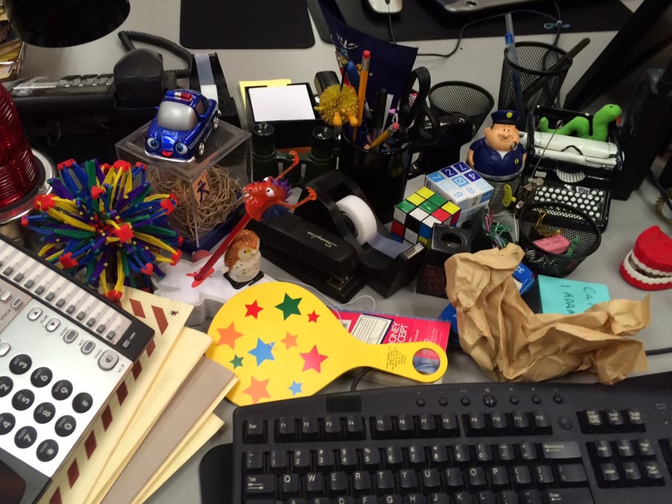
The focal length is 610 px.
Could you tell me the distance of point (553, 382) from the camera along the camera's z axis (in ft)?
1.83

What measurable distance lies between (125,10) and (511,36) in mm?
490

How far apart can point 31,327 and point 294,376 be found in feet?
0.72

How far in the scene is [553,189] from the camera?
0.73 metres

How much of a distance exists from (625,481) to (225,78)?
663 millimetres

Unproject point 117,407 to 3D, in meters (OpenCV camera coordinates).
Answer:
(-0.18, 0.13, 0.49)

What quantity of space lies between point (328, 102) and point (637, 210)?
1.41ft

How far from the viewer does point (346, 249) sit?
0.59 metres

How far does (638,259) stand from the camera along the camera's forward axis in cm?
67

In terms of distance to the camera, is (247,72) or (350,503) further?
(247,72)

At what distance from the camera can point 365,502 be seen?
1.49 ft

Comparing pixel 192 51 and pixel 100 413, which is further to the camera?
pixel 192 51

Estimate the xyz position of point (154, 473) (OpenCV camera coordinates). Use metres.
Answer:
(-0.14, 0.17, 0.47)

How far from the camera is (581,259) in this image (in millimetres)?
653

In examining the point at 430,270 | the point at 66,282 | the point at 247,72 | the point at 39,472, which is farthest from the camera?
the point at 247,72

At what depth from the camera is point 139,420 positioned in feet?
1.60

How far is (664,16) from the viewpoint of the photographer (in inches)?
31.9

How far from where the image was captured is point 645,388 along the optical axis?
55cm

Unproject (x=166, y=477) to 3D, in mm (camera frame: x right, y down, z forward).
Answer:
(-133, 177, 477)

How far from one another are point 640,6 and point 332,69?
43 cm

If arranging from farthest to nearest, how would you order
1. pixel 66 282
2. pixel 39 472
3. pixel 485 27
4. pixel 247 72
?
1. pixel 485 27
2. pixel 247 72
3. pixel 66 282
4. pixel 39 472

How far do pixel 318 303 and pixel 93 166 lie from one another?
24 cm

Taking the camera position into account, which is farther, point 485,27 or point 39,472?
point 485,27
